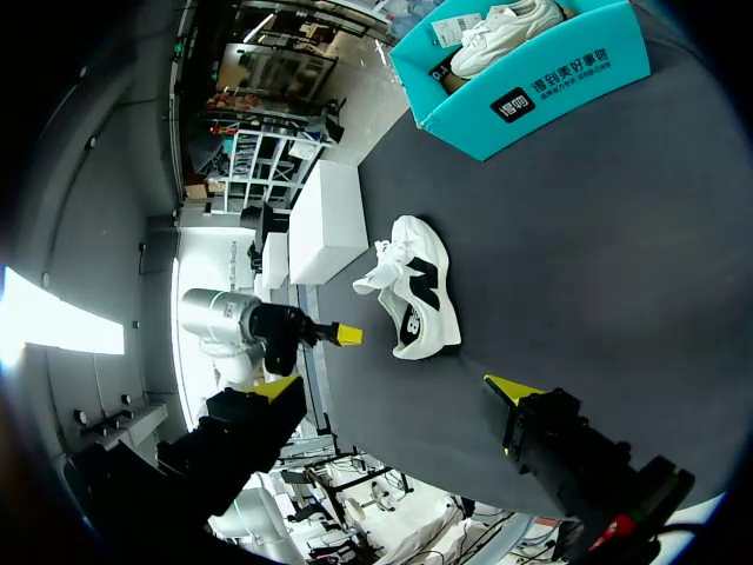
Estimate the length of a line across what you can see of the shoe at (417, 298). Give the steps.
Physical size ≈ 23.6 cm
Edges: (383, 241), (445, 345)
Size in pixels = √((445 − 383)² + (345 − 241)²) = 121 px
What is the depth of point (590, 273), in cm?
25.5
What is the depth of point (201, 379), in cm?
312.1
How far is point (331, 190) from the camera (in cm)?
66.5
